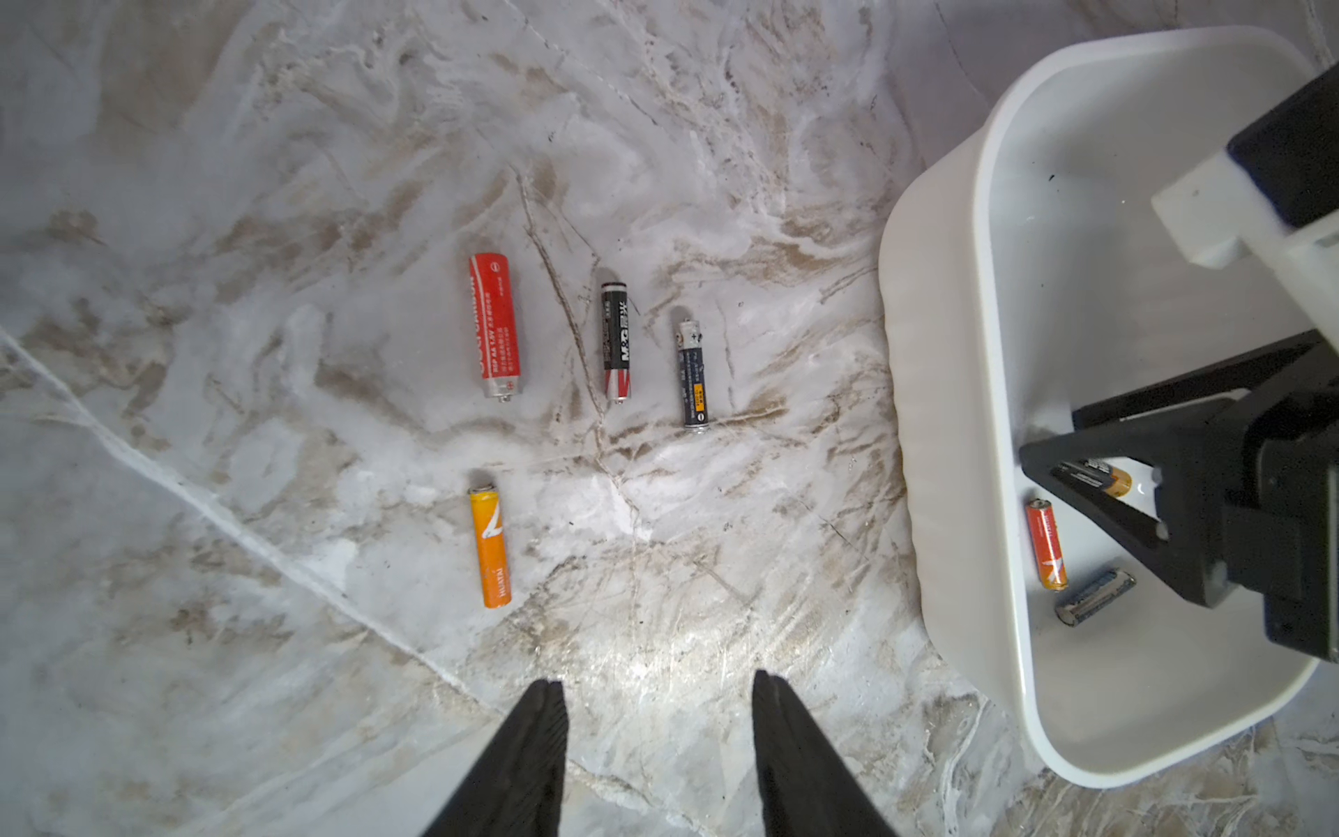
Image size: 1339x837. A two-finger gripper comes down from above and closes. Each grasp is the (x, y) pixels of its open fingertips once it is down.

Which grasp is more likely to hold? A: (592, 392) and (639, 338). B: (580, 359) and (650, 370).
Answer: B

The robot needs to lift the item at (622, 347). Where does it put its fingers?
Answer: [[573, 360], [653, 360]]

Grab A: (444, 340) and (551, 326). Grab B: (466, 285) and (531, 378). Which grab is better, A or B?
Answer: A

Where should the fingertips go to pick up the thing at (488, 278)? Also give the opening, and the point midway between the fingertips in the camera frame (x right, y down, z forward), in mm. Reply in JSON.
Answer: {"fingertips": [[448, 332], [547, 331]], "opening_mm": 35, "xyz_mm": [-61, -37, 177]}

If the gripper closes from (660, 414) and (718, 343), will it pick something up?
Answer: No

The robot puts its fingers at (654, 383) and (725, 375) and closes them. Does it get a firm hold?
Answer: Yes

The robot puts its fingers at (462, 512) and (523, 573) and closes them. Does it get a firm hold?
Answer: No

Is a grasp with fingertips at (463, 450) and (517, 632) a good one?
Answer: Yes

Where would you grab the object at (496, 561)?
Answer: [[449, 552], [536, 534]]

